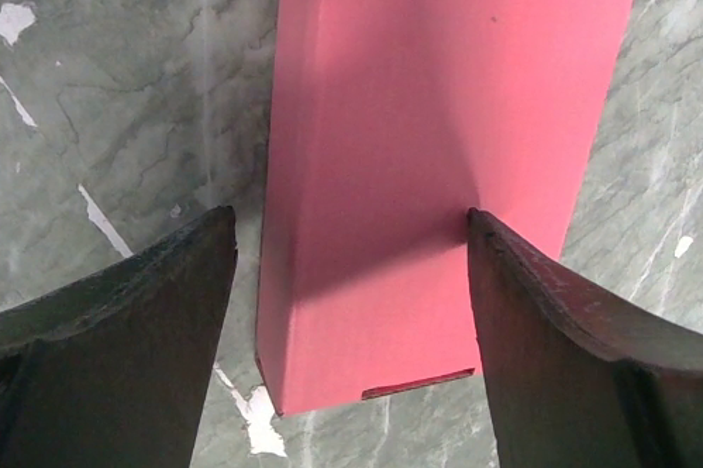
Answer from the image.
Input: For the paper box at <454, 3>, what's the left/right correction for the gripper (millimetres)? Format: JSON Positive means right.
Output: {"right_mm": 23}
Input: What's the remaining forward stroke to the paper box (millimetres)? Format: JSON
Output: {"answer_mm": 20}
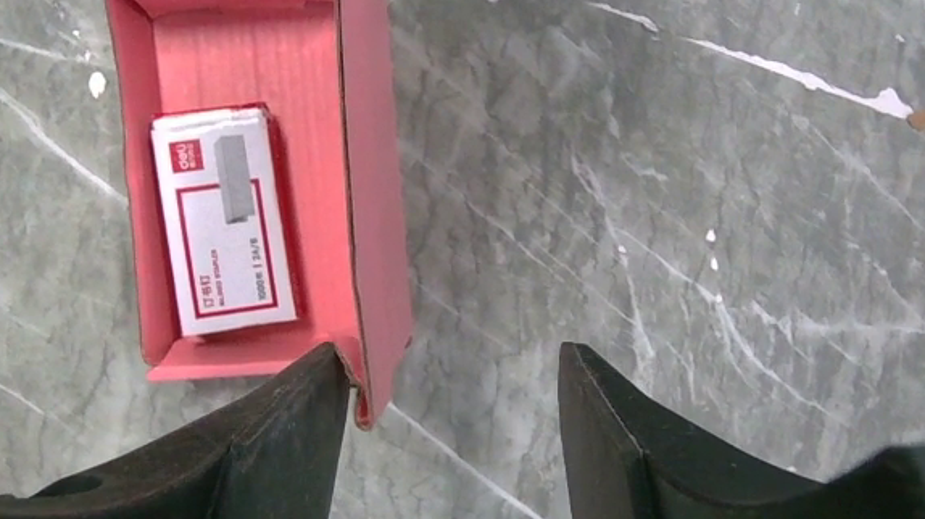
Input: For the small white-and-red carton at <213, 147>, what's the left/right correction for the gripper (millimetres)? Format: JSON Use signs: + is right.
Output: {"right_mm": -81}
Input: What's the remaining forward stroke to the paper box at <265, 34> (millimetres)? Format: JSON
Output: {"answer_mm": 138}
